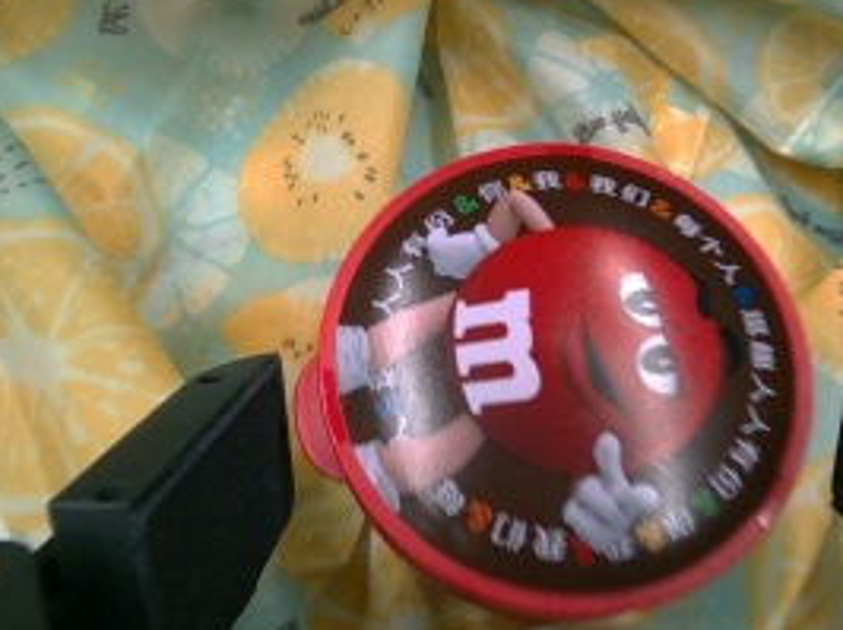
(1) How wide is the round red candy tin from the gripper's point of view (centimeters)?
Solution: Approximately 7.4 cm
